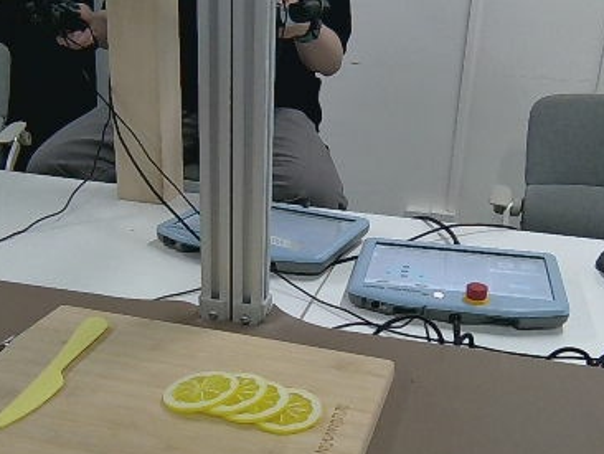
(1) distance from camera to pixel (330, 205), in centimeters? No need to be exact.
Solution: I'd say 153 centimeters.
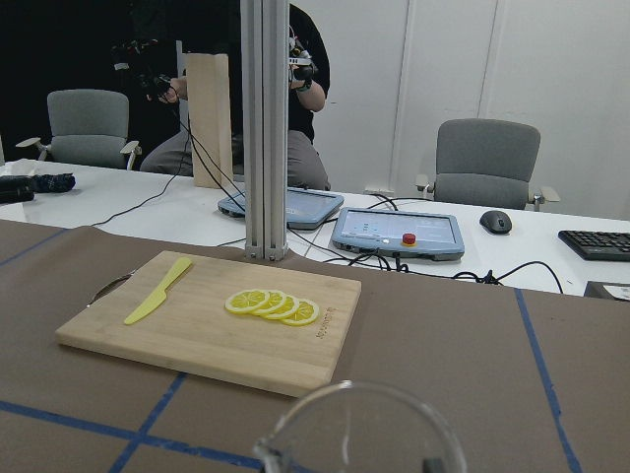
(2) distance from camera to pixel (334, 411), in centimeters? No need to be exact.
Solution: I'd say 46 centimeters.
